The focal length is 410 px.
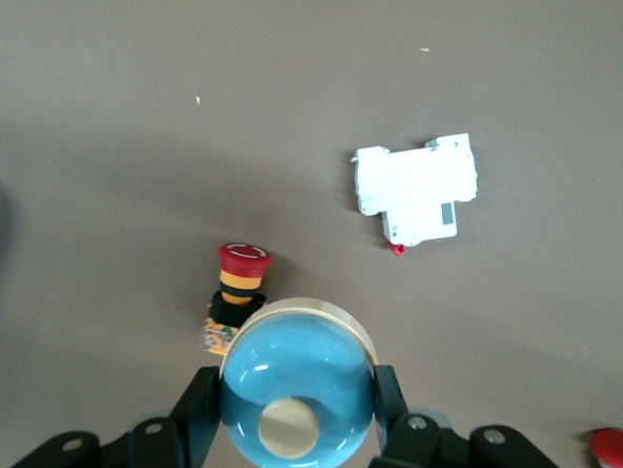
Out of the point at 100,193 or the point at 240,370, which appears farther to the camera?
the point at 100,193

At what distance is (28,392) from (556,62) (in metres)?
0.478

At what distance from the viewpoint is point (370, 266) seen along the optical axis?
30.9 centimetres

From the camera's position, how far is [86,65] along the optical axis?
29.9cm

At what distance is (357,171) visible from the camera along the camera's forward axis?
0.886 ft

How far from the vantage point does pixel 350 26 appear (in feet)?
0.944

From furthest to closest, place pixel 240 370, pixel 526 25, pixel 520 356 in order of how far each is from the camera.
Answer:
pixel 520 356, pixel 526 25, pixel 240 370

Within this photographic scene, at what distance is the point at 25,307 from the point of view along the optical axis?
12.77 inches

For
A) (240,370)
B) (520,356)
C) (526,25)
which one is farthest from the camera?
(520,356)

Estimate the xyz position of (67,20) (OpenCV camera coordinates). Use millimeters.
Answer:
(-175, -154, 296)

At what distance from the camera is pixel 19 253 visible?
31.9 cm

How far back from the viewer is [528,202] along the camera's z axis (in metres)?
0.297

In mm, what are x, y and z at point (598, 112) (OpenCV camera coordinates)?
(208, -88, 287)

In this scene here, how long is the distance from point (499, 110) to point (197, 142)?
22.2cm

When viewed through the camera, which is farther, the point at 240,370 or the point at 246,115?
the point at 246,115

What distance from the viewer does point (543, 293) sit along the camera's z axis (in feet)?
0.998

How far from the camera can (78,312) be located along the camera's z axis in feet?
1.060

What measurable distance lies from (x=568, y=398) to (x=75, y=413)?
1.304 feet

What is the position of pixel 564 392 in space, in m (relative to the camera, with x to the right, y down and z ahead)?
(0.200, 0.125, 0.313)

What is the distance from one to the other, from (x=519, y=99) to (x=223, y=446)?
353 millimetres

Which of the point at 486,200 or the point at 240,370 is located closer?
the point at 240,370

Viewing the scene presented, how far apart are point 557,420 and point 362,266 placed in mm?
200

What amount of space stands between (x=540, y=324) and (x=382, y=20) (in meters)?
0.255
